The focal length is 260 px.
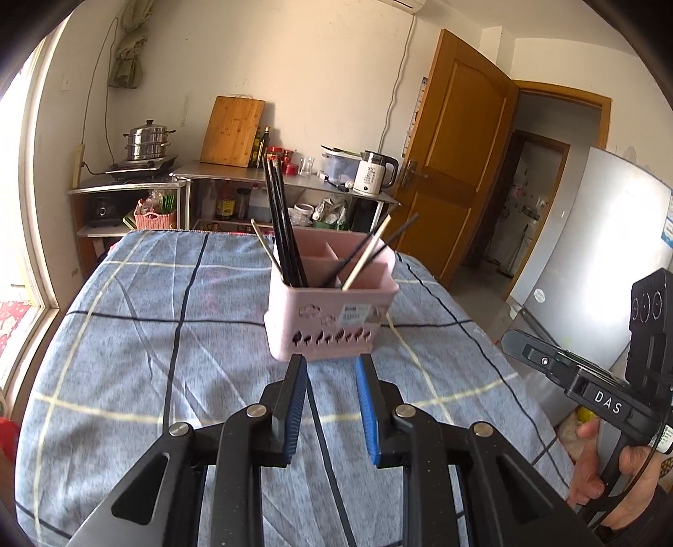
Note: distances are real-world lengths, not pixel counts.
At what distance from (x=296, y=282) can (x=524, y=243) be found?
4182mm

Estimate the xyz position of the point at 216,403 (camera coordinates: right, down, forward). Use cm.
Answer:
(-12.4, 11.6, 23.7)

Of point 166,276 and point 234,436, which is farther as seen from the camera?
point 166,276

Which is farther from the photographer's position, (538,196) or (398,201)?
(538,196)

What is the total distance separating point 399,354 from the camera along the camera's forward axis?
0.374m

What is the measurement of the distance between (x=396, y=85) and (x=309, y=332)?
1.832m

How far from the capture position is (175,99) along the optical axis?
100.4 cm

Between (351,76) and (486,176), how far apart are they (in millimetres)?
1163

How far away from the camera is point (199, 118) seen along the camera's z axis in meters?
1.144

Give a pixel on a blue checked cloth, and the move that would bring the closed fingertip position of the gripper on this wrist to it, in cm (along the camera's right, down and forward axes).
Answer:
(126, 336), offset (-27.5, 2.1, 12.8)

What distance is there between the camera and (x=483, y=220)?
273.9 centimetres

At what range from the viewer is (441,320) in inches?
18.88

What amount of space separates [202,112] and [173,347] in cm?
156.3

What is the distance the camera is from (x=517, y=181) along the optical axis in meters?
2.626

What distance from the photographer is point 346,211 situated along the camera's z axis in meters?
1.664

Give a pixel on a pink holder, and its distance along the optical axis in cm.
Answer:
(332, 311), 29.7 cm

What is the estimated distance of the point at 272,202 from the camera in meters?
0.257

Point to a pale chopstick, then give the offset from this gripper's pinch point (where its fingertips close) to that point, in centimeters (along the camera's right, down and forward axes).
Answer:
(364, 259), offset (3.4, -7.3, 14.9)

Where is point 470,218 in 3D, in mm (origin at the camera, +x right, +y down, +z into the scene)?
(1019, -565, 1677)

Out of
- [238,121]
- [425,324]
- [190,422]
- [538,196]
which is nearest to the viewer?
[190,422]
